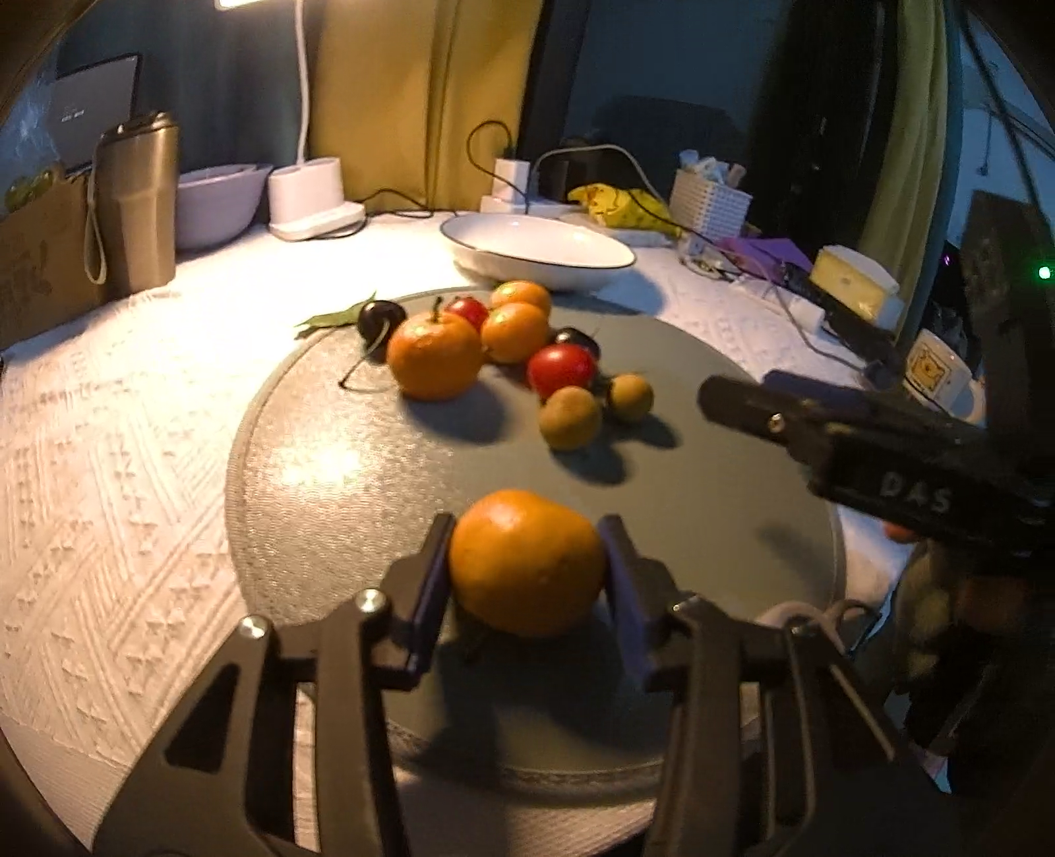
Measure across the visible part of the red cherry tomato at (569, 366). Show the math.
Real size ≈ 3.2 cm
Endpoints: (527, 378), (593, 360)
Size in pixels = √((593 - 527)² + (378 - 360)²) = 68 px
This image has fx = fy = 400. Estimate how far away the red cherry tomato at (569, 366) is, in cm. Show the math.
Distance = focal length × real size / size in pixels = 400 × 3.2 / 68 = 18.8 cm
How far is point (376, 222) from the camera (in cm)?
41.1
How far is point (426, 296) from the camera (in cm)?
26.8
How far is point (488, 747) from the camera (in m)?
0.08
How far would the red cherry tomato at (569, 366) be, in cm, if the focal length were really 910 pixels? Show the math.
Distance = focal length × real size / size in pixels = 910 × 3.2 / 68 = 42.8 cm
